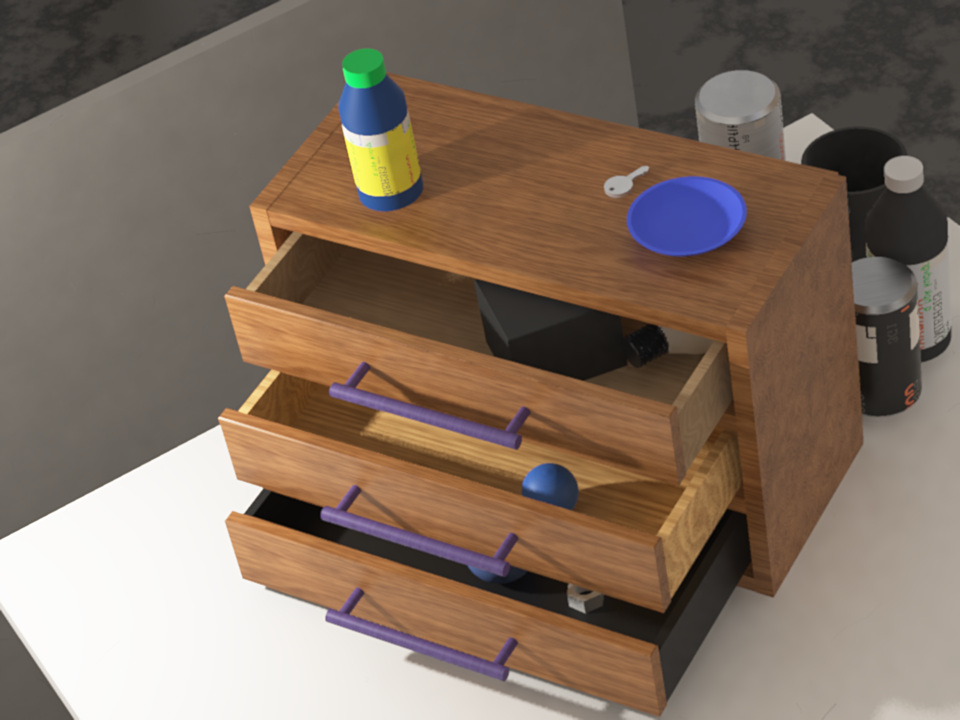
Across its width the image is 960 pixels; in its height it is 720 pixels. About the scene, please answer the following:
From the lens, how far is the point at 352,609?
6.503 feet

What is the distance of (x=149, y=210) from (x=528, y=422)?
75.7 cm

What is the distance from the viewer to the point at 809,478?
2003mm

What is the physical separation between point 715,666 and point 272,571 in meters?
0.354

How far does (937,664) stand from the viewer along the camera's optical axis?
192.6 centimetres

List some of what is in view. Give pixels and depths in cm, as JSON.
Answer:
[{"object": "bottle", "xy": [378, 134], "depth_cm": 191.1}, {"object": "can", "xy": [887, 335], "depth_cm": 205.1}]

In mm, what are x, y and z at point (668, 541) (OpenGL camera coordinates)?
(133, -128, -1843)

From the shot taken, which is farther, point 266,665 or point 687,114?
point 687,114

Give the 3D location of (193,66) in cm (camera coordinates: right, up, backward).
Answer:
(-26.8, 27.4, -244.4)

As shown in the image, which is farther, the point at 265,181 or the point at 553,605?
the point at 265,181

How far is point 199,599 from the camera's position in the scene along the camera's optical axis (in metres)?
2.083

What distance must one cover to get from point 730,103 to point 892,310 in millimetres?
311

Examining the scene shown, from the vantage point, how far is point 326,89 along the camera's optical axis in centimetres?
254.5

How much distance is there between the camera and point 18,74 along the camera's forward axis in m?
3.845

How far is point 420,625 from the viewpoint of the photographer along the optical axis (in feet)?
6.511

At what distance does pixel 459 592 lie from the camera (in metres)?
1.932

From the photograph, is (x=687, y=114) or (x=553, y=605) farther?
(x=687, y=114)

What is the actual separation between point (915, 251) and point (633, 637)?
389mm
